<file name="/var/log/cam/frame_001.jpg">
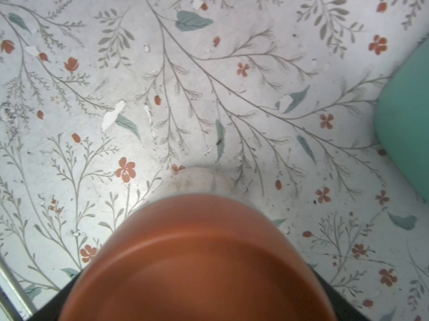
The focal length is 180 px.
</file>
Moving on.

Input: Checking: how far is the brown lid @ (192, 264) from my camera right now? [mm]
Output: 52 mm
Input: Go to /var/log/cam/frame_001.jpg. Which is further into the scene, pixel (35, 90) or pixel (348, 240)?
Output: pixel (348, 240)
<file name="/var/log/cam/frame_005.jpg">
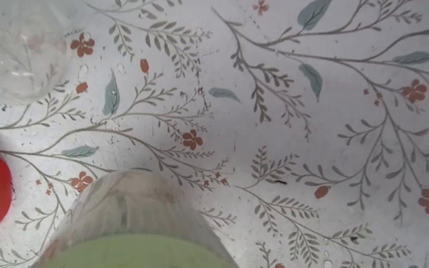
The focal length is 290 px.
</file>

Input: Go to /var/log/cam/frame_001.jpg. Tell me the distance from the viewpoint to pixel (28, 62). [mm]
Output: 142 mm
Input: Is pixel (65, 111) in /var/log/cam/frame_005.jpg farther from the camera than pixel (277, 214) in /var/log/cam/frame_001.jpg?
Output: yes
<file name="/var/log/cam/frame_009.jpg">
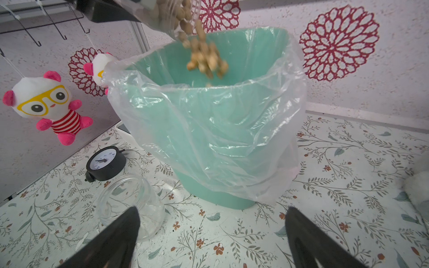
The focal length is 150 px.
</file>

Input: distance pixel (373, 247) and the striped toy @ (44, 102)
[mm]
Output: 784 mm
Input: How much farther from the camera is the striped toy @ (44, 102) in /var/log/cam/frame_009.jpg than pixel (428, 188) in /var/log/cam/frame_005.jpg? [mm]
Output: 155 mm
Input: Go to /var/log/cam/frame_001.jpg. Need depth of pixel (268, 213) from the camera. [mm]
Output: 170 mm
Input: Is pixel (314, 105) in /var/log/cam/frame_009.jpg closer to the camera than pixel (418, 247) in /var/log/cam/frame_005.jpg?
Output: no
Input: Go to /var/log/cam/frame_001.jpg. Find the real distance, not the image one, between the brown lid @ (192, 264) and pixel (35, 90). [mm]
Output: 197 mm
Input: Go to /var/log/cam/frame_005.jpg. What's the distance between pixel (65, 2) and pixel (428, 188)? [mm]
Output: 299 mm
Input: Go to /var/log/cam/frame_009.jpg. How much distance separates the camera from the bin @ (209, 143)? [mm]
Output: 156 mm
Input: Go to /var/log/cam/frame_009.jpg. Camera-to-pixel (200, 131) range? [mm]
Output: 150 mm
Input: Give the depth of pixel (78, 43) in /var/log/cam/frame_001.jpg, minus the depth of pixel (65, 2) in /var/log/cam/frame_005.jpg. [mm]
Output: -56 mm
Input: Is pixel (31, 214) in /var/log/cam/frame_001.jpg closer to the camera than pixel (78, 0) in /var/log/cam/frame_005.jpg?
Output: yes
